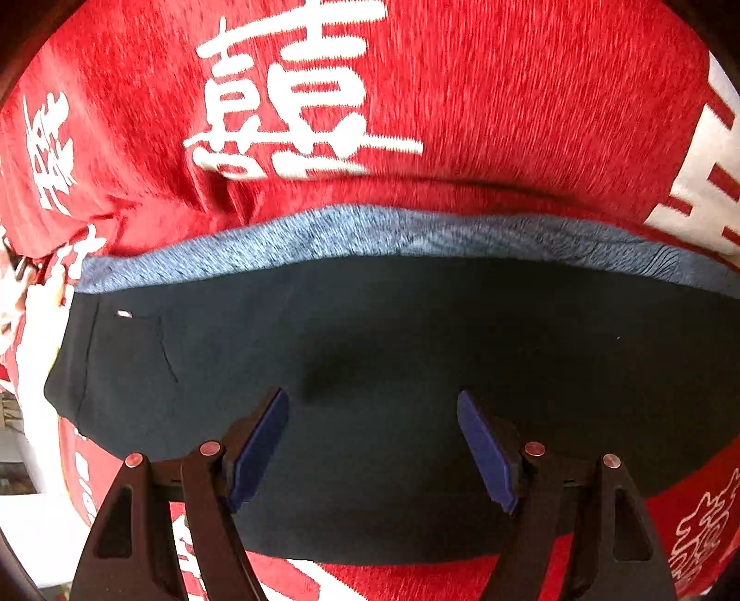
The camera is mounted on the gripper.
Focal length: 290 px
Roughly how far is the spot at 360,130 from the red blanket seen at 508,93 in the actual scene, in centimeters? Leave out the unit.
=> 8
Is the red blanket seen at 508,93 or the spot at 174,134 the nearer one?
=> red blanket seen at 508,93
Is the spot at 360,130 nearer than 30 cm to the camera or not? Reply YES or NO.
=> YES.
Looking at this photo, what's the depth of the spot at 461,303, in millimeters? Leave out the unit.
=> 138
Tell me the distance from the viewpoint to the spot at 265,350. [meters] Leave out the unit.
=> 0.15
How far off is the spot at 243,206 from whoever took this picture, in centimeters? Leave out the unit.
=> 21
